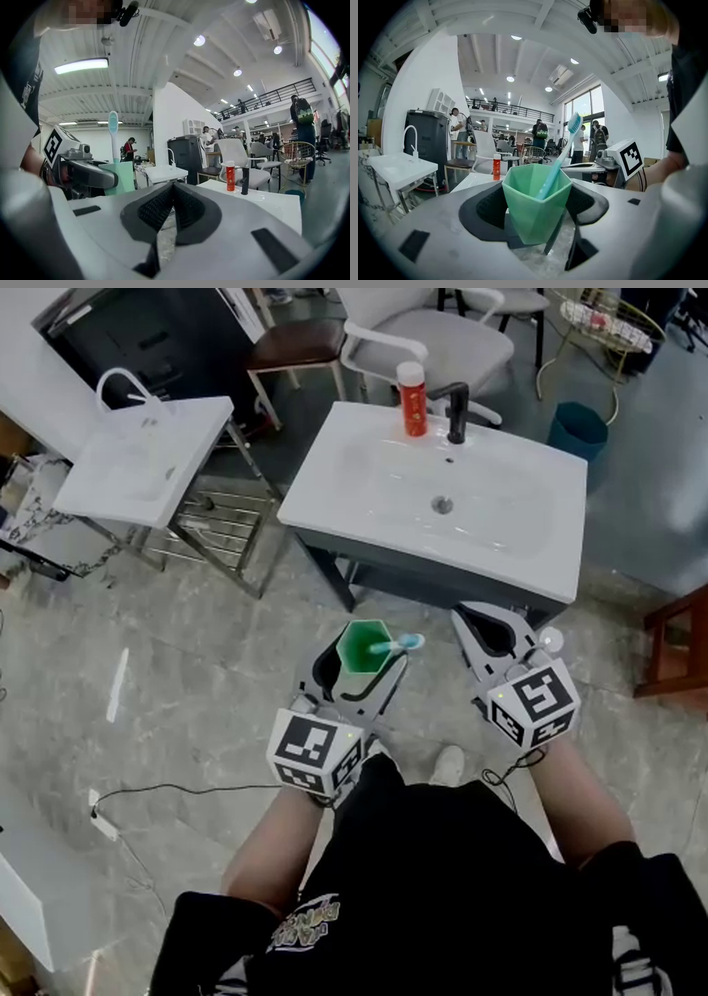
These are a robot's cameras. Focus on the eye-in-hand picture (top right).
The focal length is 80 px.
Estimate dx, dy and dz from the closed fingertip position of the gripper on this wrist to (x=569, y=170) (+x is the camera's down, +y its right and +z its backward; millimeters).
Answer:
(11, 67, -53)

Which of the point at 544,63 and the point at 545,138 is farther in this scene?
the point at 544,63

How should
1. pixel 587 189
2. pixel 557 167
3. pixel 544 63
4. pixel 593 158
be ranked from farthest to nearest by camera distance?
pixel 544 63 → pixel 593 158 → pixel 557 167 → pixel 587 189

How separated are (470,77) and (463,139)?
5964 mm

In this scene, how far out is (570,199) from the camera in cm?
8.1

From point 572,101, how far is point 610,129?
143.31 inches

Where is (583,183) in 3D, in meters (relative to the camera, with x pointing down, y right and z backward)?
(0.050, 0.057, -0.081)

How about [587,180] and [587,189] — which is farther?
[587,180]

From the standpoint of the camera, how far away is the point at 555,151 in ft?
18.447

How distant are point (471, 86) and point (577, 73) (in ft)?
23.839

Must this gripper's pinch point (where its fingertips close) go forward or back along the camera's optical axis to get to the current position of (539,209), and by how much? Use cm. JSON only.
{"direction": "back", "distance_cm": 4.9}

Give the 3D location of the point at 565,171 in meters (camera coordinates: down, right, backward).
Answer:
(0.070, 0.068, -0.165)

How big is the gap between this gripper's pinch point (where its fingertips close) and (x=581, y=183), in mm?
54

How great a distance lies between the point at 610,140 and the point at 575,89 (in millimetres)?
3812

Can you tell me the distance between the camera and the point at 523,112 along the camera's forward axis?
246.10 inches

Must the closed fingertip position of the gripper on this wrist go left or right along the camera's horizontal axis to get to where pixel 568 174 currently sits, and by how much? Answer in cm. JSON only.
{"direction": "right", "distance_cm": 6.5}

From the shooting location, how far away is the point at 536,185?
0.117 meters

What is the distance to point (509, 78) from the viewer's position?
4521 millimetres

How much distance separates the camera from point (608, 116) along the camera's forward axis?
2.782m

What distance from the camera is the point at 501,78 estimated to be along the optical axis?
5117 mm

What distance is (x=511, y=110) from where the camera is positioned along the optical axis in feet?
20.039

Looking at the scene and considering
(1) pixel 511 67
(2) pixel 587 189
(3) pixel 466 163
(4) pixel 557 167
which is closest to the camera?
(2) pixel 587 189

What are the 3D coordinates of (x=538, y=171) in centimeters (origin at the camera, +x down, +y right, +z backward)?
(4.9, 0.6, -11.9)

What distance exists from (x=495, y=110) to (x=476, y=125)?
1801 mm

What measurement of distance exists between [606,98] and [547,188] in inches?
181.77

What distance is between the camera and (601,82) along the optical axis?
2.875 m

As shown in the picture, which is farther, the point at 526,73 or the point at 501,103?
the point at 501,103
